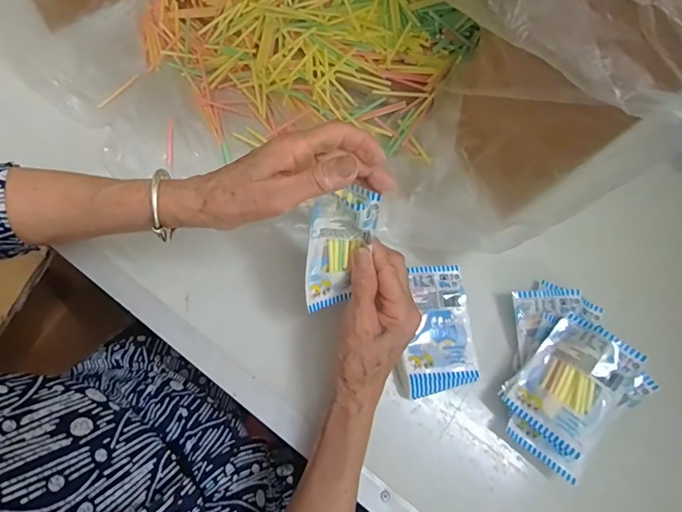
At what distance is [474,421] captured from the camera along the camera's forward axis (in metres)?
0.414

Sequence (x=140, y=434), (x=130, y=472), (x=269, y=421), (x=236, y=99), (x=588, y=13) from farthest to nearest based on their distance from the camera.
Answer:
(x=236, y=99), (x=269, y=421), (x=140, y=434), (x=130, y=472), (x=588, y=13)

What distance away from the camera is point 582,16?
0.258 m

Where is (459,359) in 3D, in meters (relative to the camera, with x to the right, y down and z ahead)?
(0.104, 0.092, 0.405)

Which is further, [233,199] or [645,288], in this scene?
[645,288]

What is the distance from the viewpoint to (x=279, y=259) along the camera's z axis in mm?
425

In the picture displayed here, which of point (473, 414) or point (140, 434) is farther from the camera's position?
point (473, 414)

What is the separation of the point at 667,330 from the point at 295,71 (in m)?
0.487

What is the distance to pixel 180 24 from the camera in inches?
18.70

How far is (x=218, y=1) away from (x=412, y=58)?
24.1 cm

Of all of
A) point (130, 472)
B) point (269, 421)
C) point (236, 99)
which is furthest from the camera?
point (236, 99)

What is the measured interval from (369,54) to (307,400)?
1.231ft

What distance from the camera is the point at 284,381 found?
1.304 feet

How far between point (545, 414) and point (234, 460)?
0.278 metres

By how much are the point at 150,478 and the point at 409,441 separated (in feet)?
0.705

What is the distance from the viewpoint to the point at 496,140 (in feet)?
1.204

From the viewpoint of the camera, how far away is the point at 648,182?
53.1cm

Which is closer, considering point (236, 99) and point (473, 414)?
point (473, 414)

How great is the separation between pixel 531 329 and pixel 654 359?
16.0 centimetres

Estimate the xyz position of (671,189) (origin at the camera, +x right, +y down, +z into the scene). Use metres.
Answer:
(0.379, -0.079, 0.524)

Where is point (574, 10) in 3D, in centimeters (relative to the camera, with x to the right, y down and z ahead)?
(13.9, -14.7, 25.8)

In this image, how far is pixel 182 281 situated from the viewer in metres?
0.408

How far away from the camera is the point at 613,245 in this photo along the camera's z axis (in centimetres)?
54.3
